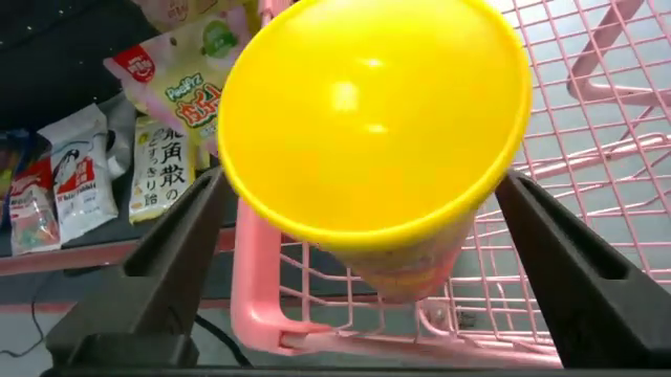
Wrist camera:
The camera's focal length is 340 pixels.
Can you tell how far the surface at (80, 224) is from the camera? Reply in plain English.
It's roughly 57.0 cm from the lens.
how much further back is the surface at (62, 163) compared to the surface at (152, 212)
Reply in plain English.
By about 8.6 cm.
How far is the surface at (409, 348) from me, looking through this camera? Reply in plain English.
Somewhere near 15.3 cm.
